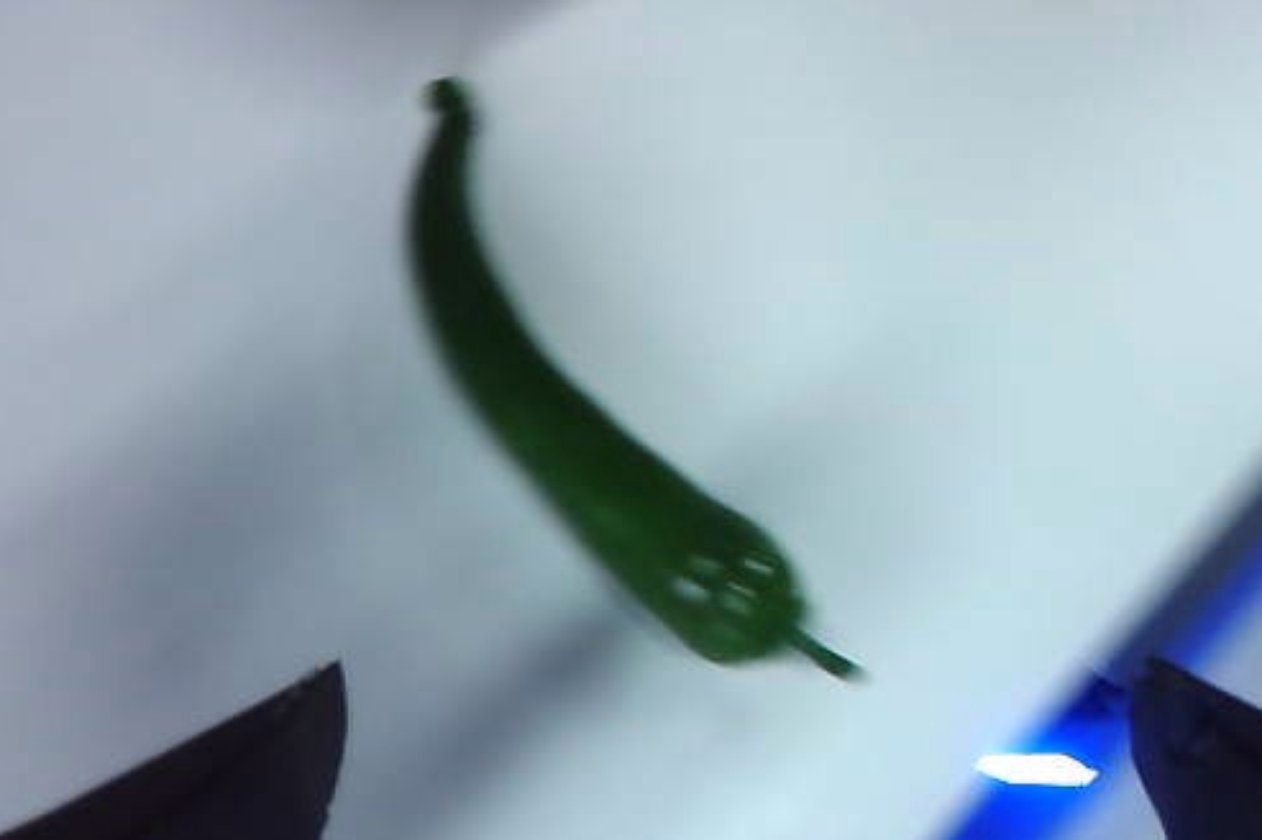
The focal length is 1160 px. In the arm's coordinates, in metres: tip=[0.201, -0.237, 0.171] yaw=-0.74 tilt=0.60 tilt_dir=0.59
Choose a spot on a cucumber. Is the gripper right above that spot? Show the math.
Cucumber: at (587, 441)
Spot straight below the gripper: (647, 715)
Error right in the picture: about -0.017 m
Error up in the picture: about 0.057 m
Picture right, in the arm's axes = (cos(yaw), sin(yaw)) = (cos(-0.74), sin(-0.74)) = (0.738, -0.674)
Picture up, in the arm's axes = (-sin(yaw), cos(yaw)) = (0.674, 0.738)
Move = error right * picture right + error up * picture up = -0.017 * (0.738, -0.674) + 0.057 * (0.674, 0.738) = (0.026, 0.054) m
Goal = tip + move = (0.201, -0.237) + (0.026, 0.054) = (0.227, -0.183) m
Length of the move = sqrt(0.026^2 + 0.054^2) = 0.060 m
Lined up (within 0.02 m)? 0.060 >= 0.02, so no
